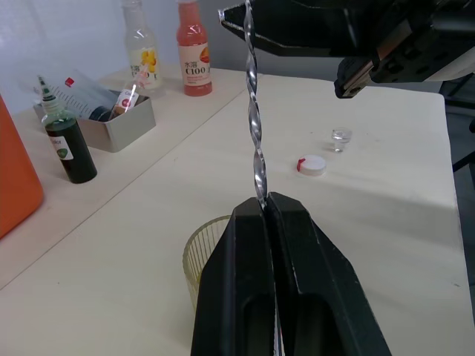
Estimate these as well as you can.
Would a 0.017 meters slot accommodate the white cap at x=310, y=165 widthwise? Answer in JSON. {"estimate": false}
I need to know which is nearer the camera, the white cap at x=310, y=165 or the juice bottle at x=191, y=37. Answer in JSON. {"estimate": "white cap"}
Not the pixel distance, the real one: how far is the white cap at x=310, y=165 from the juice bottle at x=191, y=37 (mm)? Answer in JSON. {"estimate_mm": 371}
